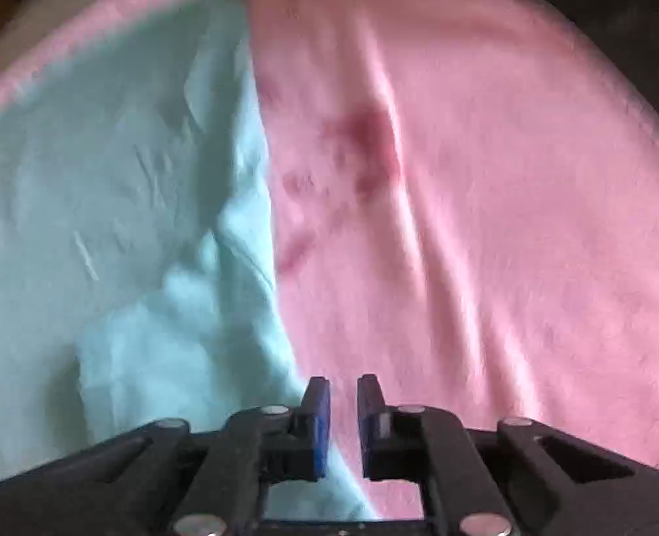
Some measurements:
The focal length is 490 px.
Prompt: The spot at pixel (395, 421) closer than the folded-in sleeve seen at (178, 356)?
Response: Yes.

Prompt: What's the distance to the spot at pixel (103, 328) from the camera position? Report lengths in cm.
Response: 22.5 cm.

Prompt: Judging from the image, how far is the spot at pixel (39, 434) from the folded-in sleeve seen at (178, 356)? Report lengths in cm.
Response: 10.1 cm.

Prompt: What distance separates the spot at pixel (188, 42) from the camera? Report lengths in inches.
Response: 12.5 in.

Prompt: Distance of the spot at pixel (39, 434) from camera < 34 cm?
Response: Yes.

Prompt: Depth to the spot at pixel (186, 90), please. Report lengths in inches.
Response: 11.5 in.

